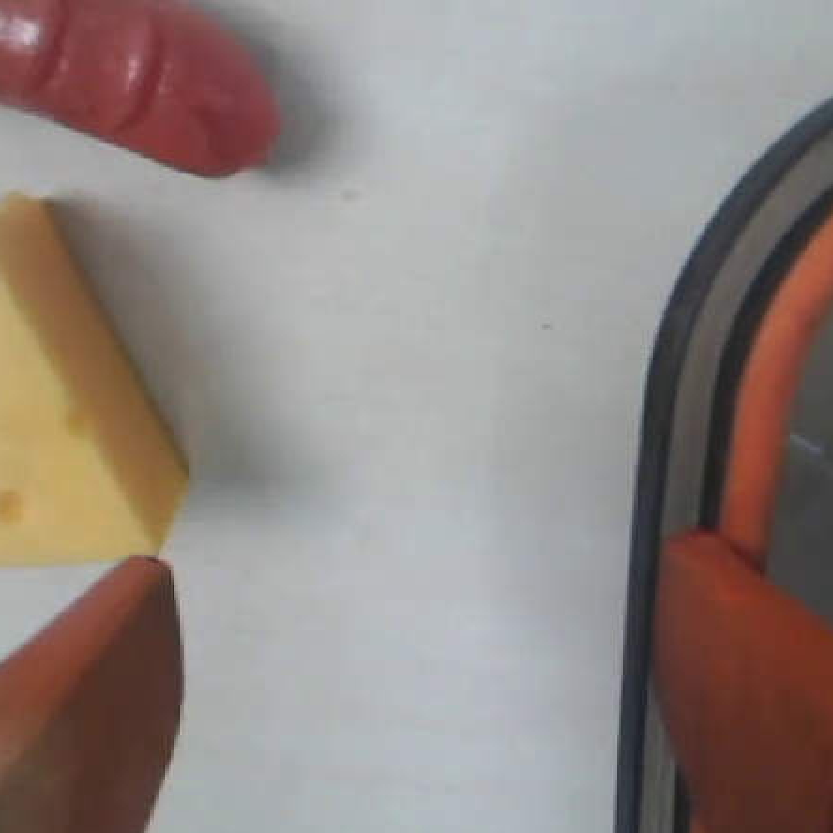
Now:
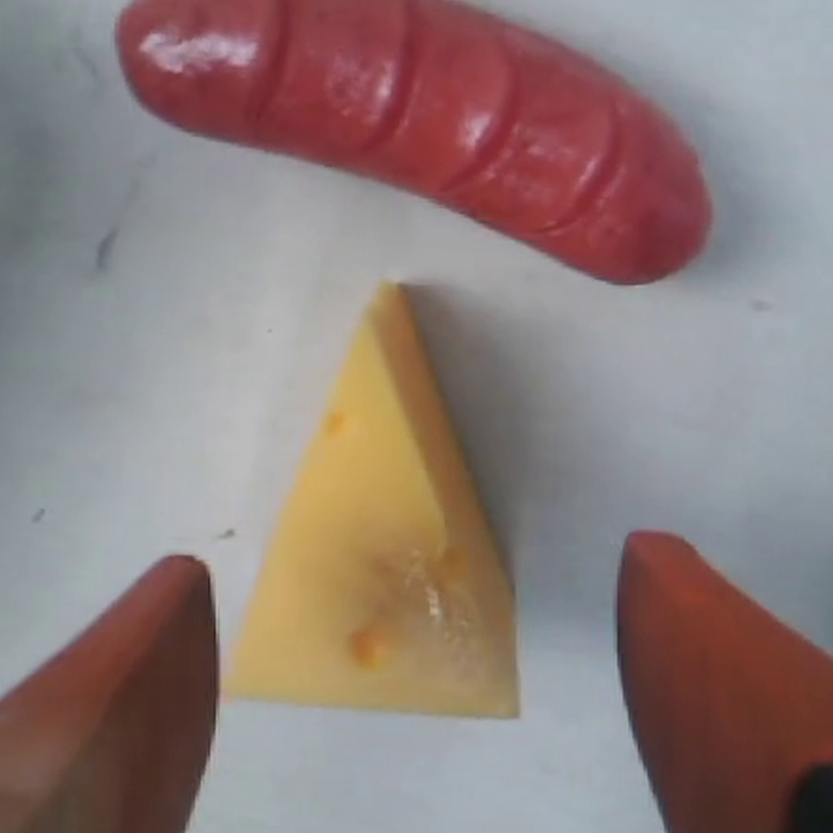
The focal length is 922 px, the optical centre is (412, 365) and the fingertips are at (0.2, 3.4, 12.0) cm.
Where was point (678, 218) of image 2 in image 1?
[229, 110]
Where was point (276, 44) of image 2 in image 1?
out of view
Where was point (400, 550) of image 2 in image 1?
[25, 417]
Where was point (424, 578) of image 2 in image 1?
[51, 439]
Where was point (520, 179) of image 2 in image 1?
[84, 83]
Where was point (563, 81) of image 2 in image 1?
out of view
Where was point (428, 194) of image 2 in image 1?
[18, 105]
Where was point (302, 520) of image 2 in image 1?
out of view
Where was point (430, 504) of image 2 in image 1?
[47, 374]
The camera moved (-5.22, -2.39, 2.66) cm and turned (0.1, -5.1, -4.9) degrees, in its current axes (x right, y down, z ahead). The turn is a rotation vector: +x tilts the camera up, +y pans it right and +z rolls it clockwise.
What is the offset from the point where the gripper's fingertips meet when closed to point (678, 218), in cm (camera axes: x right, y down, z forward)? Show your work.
Match in image 1: (229, 110)
Lens distortion: small
Corrected for the turn = (229, 110) rotated by (-0.1, 5.1, 4.9) degrees = (335, 104)
Shift in x = 335 - 678 = -343 px
Pixels from centre = 335 - 412 = -77 px
Depth = (focal length * move right - pixels from centre * move ahead) / shift = (922 * (-5.22) - (-77) * 2.66) / (-343) = (-4812.84 - (-204.82)) / (-343) = -4608.02 / (-343) = 13.4 cm
Right of the camera = (x - centre x) * depth / focal length = (678 - 412) * 13.4 / 922 = 3.9 cm
Down from the camera = (y - centre y) * depth / focal length = (218 - 365) * 13.4 / 922 = -2.1 cm
Offset = (right, down, depth) - fingertips = (3.9, -2.1, 13.4) - (0.2, 3.4, 12.0) = (3.7, -5.5, 1.4) cm
Between the fingers? no
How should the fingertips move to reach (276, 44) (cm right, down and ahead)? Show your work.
Match in image 1: out of view, so can't triangulate
Depth by eye ~ 13.3 cm
Right of the camera = (x - centre x) * depth / focal length = (276 - 412) * 13.3 / 922 = -2.0 cm
Down from the camera = (y - centre y) * depth / focal length = (44 - 365) * 13.3 / 922 = -4.6 cm
Offset = (right, down, depth) - fingertips = (-2.0, -4.6, 13.3) - (0.2, 3.4, 12.0) = (-2.2, -8.0, 1.3) cm
Between the fingers? no
